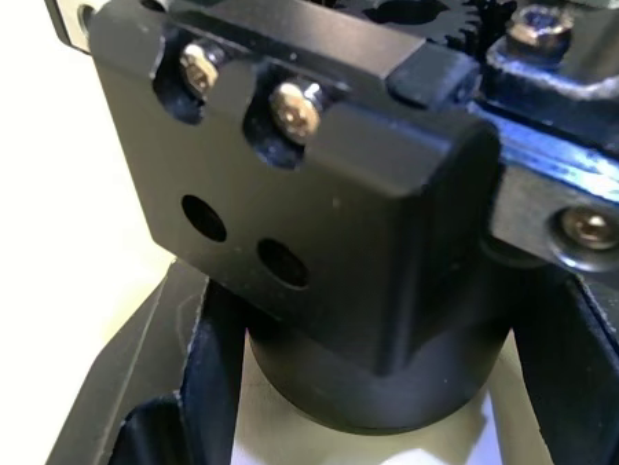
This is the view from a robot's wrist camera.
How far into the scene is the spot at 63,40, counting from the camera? Maybe 7.0 centimetres.
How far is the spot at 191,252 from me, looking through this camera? Somewhere near 6.1 centimetres.
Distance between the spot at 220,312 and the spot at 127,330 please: 1.1 centimetres or so.
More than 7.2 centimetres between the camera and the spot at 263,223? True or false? false
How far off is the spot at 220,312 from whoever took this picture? Roughly 7.0 centimetres.
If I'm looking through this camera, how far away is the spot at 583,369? About 6.5 centimetres from the camera.
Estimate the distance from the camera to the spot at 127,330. 6.6 centimetres from the camera.
